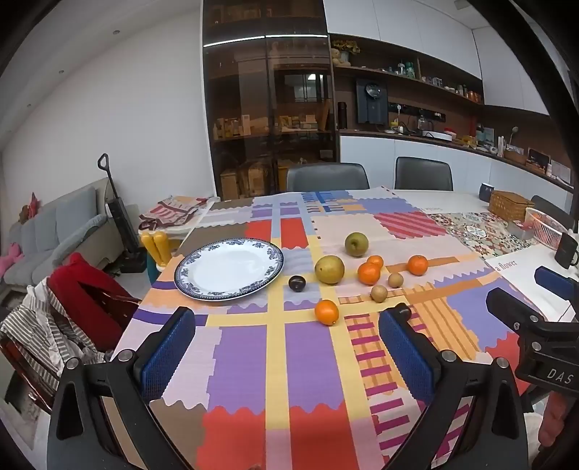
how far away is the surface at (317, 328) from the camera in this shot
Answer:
Depth: 29.3 cm.
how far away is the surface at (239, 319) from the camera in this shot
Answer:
Depth: 31.6 cm.
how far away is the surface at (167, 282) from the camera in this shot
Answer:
Depth: 39.6 cm.
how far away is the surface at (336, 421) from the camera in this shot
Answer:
Depth: 17.3 cm.
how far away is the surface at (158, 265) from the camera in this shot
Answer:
Depth: 133.6 cm.
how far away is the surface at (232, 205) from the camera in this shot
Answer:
Depth: 80.5 cm.
